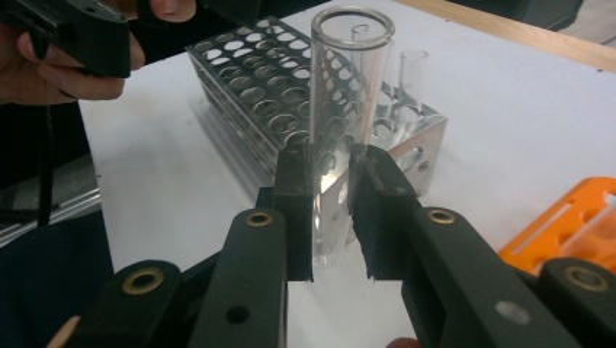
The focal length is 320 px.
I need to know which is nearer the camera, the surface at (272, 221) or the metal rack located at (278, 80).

Comparing the surface at (272, 221) with the metal rack located at (278, 80), the nearer to the camera is the surface at (272, 221).

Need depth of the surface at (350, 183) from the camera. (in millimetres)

Seen from the camera, the surface at (350, 183) lies at a depth of 88 mm.

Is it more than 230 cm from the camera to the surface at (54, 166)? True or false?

False

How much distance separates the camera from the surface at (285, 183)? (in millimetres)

The surface at (285, 183) has a depth from the camera of 84 mm.

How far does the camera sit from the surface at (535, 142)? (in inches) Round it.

The distance between the lens and the surface at (535, 142) is 11 in.

